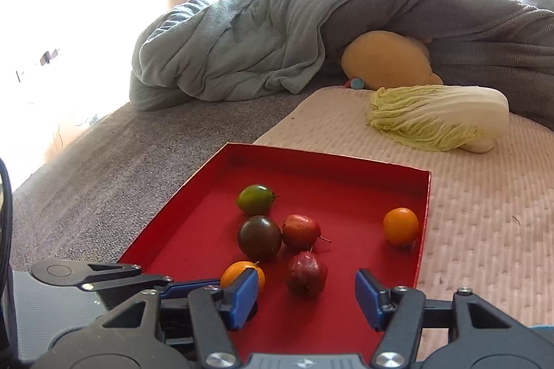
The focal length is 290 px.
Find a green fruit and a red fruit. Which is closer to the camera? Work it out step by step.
Green fruit: pixel (256, 198), depth: about 27.6 cm
Red fruit: pixel (307, 271), depth: about 20.4 cm
Comparison: 20.4 < 27.6
Closer: red fruit
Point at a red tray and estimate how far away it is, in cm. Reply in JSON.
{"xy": [188, 241], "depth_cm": 27.4}
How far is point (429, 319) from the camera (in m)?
0.089
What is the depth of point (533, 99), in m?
0.346
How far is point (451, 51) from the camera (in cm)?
44.1
